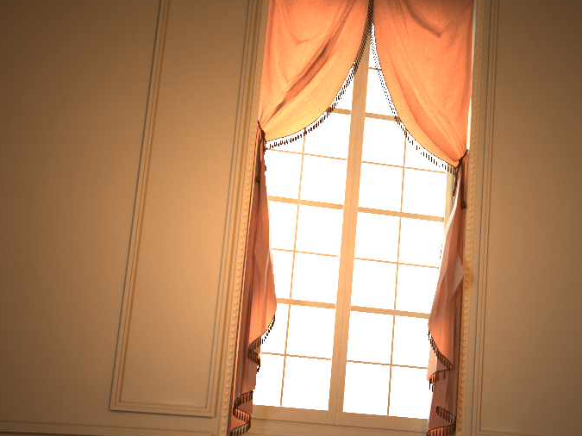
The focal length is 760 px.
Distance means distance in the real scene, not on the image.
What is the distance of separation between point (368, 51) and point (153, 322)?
7.36 feet

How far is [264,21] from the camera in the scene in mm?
4657

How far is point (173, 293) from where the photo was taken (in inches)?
163

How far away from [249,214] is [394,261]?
3.25ft

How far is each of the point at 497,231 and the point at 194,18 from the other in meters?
2.17

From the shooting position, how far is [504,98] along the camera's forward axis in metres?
4.73

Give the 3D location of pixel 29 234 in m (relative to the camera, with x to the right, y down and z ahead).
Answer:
(-1.29, 0.08, 3.79)

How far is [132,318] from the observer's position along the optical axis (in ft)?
13.2

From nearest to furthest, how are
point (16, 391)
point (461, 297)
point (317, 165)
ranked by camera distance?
point (16, 391) < point (461, 297) < point (317, 165)

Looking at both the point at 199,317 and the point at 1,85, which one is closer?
the point at 1,85

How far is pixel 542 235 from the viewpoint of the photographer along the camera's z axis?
450 cm

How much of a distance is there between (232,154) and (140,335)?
116cm

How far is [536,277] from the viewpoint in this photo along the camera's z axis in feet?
14.6

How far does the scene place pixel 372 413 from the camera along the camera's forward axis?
4520mm

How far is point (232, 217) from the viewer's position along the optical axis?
14.2ft

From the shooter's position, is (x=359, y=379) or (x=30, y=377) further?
(x=359, y=379)

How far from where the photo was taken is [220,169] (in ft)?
14.4

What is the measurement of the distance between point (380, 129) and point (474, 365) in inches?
62.7

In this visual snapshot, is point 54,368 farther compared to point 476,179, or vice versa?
point 476,179

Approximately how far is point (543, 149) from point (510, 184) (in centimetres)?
30

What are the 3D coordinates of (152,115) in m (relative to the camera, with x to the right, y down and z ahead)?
(-0.76, -0.56, 4.25)

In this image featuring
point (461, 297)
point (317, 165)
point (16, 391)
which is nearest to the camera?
point (16, 391)

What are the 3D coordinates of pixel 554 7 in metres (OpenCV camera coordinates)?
(1.64, -1.31, 4.82)
